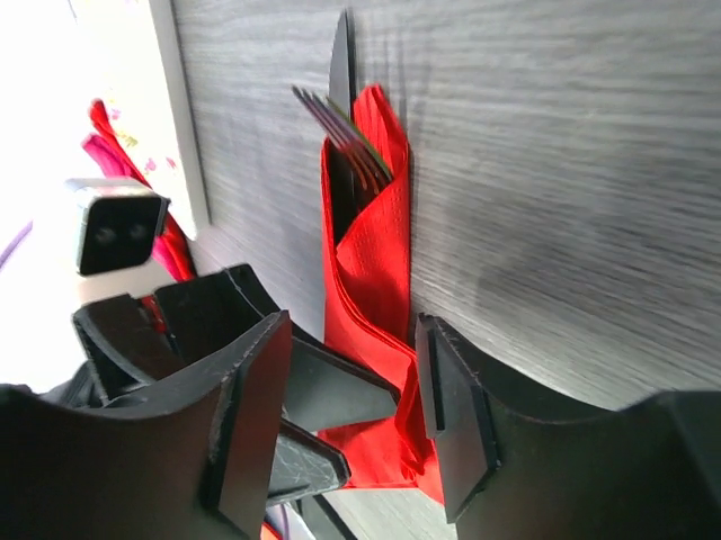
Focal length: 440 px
How much further along its pointing direction must the tool tip go to reach the level of the knife?
Answer:
7.2 centimeters
I need to line up with the fork. How far sideways?
Answer:
Right by 0.6 centimeters
If the hand keeps moving straight where it points, how far until the fingertips are level with the fork?
Answer:
4.7 centimeters
Check whether the napkin at (379, 334) sits less than 6 centimeters away from the jaw tips. True or false?
Answer:
True
Lateral offset, tool tip to the knife?
Answer:
Left by 0.5 centimeters
